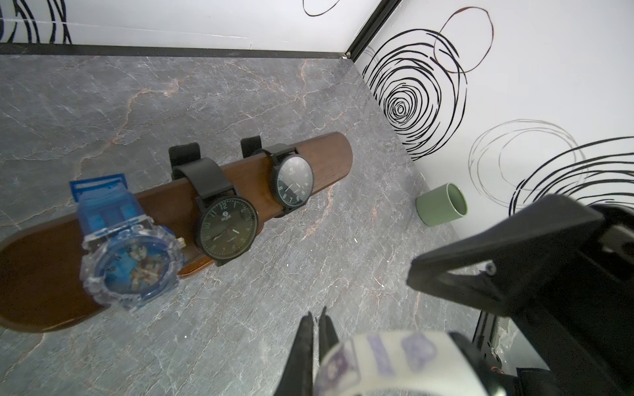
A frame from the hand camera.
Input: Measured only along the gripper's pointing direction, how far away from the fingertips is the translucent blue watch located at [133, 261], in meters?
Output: Approximately 0.019m
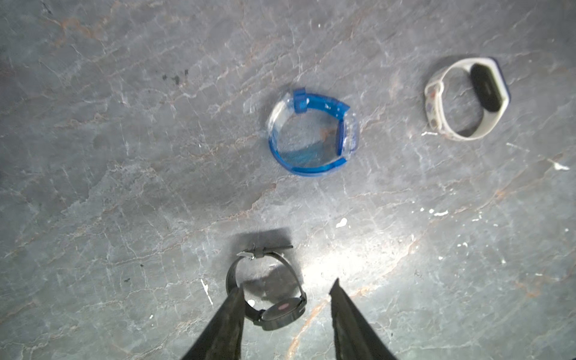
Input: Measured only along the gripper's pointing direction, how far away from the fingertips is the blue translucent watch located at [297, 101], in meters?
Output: Approximately 0.119m
